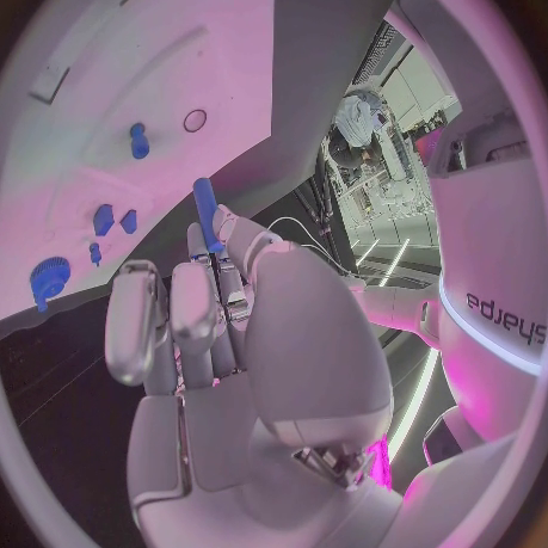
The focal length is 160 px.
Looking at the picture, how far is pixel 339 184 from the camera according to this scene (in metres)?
3.05

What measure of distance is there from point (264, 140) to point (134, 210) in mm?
190

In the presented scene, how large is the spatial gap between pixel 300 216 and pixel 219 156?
0.50 meters

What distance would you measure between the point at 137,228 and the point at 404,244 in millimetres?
4570

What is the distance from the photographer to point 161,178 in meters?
0.14

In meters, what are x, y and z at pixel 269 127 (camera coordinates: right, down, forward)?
(-0.005, -0.158, 0.183)

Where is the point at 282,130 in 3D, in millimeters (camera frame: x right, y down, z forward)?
(14, -174, 208)

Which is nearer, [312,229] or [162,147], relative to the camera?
[162,147]

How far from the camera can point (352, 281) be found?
1.448ft

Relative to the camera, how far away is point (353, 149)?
162.8 centimetres

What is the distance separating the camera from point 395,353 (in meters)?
2.77

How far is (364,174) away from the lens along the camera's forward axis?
2803 mm

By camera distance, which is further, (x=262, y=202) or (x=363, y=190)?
(x=363, y=190)

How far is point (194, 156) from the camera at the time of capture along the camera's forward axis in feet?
0.48

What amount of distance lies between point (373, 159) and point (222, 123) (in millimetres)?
2219

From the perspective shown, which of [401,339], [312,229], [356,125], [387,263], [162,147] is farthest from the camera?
[387,263]

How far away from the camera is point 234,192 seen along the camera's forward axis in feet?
1.04

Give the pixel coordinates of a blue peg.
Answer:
(205, 210)
